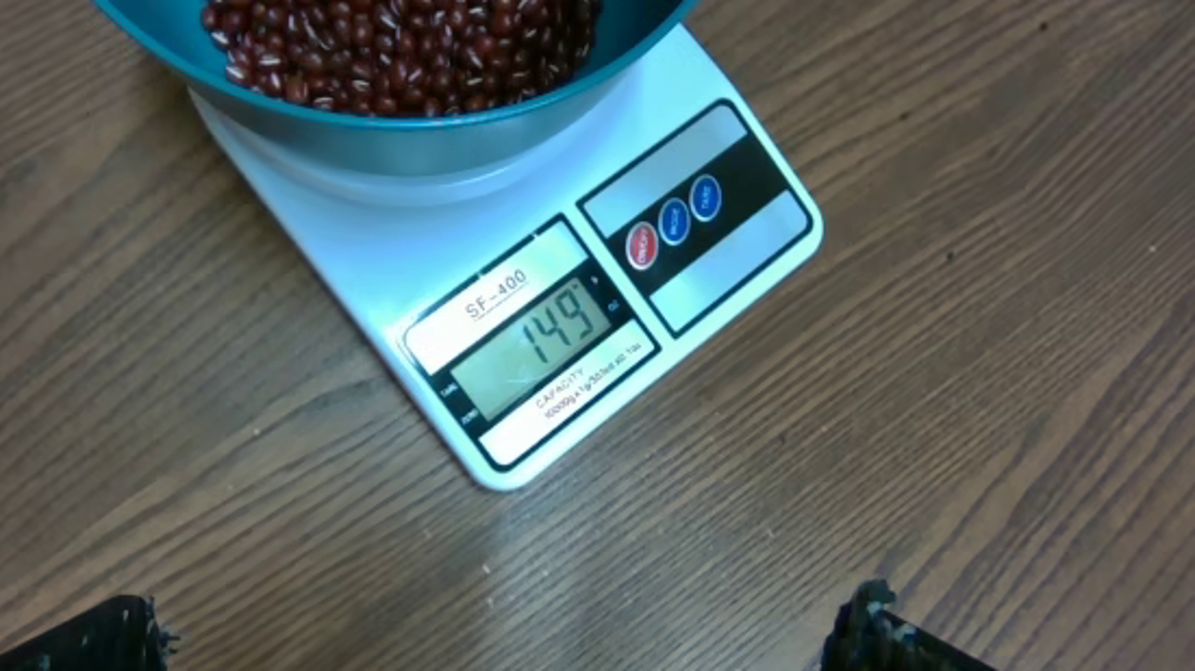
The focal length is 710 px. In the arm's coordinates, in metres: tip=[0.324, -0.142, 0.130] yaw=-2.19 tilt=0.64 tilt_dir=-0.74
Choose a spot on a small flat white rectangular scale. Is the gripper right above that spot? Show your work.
Small flat white rectangular scale: at (537, 355)
Going straight down, the gripper lands at: (468, 565)
Gap right in the image ≈ 0.020 m
Gap up in the image ≈ 0.067 m
Image right, in the arm's axes = (cos(yaw), sin(yaw)) = (cos(-2.19), sin(-2.19)) = (-0.580, -0.814)
Image up, in the arm's axes = (-sin(yaw), cos(yaw)) = (0.814, -0.580)
Move = gap right × image right + gap up × image up = 0.020 × (-0.580, -0.814) + 0.067 × (0.814, -0.580) = (0.043, -0.055) m
Target = tip + move = (0.324, -0.142) + (0.043, -0.055) = (0.367, -0.197) m
Length of the move = √(0.043² + (-0.055)²) = 0.070 m
Lined up (within 0.02 m)? 0.070 ≥ 0.02, so no
